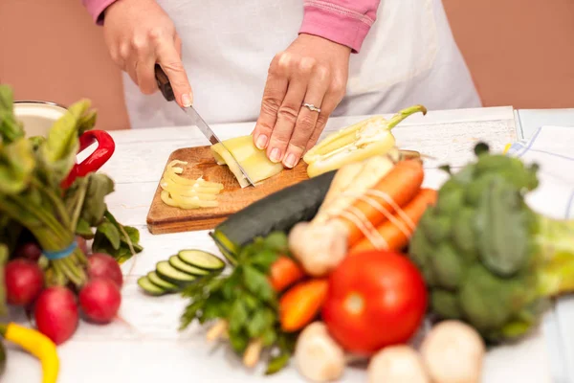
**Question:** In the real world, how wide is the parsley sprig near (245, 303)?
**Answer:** 9.8 cm

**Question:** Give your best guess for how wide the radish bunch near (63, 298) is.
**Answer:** 9.5 cm

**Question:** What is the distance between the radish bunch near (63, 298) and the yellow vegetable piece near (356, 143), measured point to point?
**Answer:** 36.4 cm

